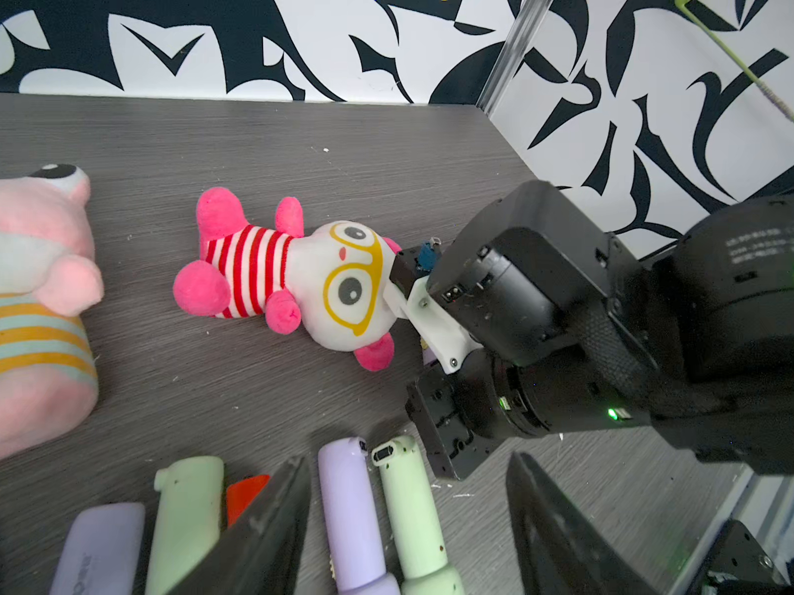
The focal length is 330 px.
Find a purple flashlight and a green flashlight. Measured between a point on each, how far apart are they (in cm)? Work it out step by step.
Purple flashlight: at (349, 514), depth: about 23.3 cm
Green flashlight: at (411, 514), depth: about 25.2 cm
Difference in the image plane: about 4.6 cm
Depth difference = 25.2 - 23.3 = 1.9 cm
Distance = sqrt(difference in the image plane^2 + depth difference^2) = sqrt(4.6^2 + 1.9^2) = 5.0 cm
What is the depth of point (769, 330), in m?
0.10
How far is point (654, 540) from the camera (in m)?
0.34
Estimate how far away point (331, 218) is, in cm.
42.2
